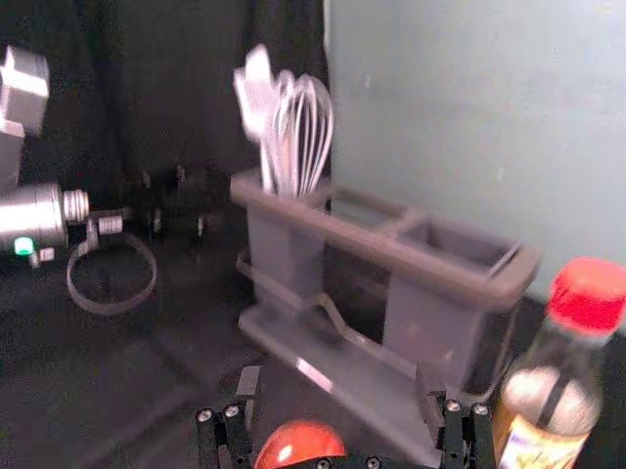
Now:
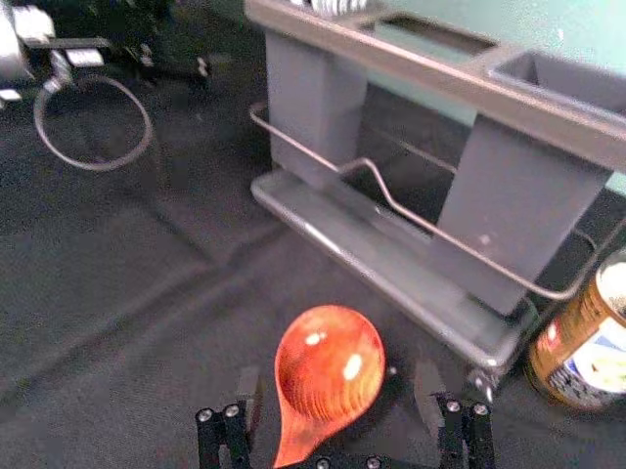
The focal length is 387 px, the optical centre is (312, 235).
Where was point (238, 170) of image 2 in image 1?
[228, 304]
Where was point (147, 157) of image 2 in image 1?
[152, 297]
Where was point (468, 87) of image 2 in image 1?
[376, 249]
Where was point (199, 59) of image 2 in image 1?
[198, 219]
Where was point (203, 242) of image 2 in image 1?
[197, 369]
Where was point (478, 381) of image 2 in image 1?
out of view
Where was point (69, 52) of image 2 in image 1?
[101, 220]
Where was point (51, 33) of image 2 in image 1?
[90, 211]
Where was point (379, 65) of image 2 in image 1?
[321, 233]
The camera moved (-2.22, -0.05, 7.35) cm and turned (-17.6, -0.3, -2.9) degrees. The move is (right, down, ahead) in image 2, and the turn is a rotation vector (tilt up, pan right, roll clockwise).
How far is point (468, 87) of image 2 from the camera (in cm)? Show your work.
Match in image 1: (376, 249)
Lens distortion: small
With the camera's turn undone = (376, 249) rotated by (17.6, 0.3, 2.9) degrees = (383, 131)
Disparity in x = 383 − 468 = -85 px
Pixels from centre = 383 − 312 = 71 px
Depth = (focal length × move right − pixels from centre × move ahead) ÷ disparity = (387 × (-2.22) − 71 × 7.35) ÷ (-85) = (-859.14 − 521.85) ÷ (-85) = -1380.99 ÷ (-85) = 16.2 cm
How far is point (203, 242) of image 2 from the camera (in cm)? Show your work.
Match in image 1: (197, 369)
Lens distortion: small
With the camera's turn undone = (197, 369) rotated by (17.6, 0.3, 2.9) degrees = (202, 240)
Disparity in y = 240 − 242 = -2 px, too small to triangulate
Depth by eye ≈ 30.9 cm
